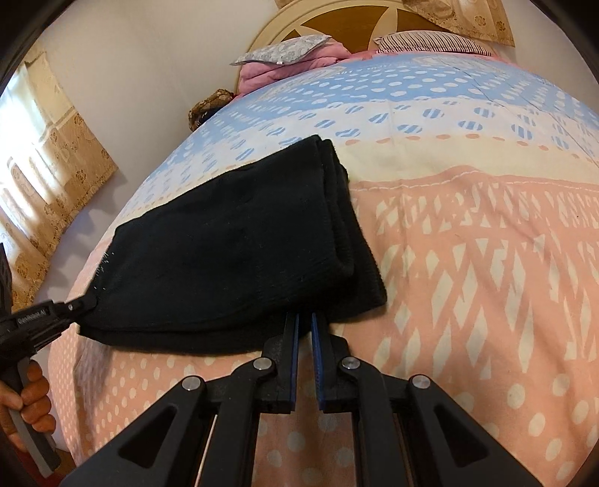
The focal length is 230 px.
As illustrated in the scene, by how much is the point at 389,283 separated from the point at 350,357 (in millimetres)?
48

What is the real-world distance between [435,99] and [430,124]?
10.4 centimetres

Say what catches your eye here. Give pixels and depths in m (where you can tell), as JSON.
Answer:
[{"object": "wooden headboard", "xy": [337, 22]}, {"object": "pink blanket", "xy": [261, 75], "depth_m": 0.853}]

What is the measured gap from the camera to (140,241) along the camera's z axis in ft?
0.631

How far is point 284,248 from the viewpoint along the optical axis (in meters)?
0.113

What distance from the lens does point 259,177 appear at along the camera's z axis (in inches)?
6.11

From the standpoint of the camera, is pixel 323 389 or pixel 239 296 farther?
pixel 239 296

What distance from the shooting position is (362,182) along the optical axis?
0.166 m

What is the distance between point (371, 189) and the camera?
157 millimetres

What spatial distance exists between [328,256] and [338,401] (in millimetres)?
59

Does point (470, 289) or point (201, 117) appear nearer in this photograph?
point (470, 289)

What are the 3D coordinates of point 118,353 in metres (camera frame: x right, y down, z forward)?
(-0.181, 0.095, 0.157)

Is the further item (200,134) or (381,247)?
(200,134)

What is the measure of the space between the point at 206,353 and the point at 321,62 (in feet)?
3.754

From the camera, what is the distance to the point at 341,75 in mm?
508

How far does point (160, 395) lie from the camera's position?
116 mm

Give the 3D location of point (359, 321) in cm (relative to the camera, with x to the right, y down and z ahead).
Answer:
(2.8, 3.1, 10.4)

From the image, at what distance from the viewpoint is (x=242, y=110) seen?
62.2 centimetres
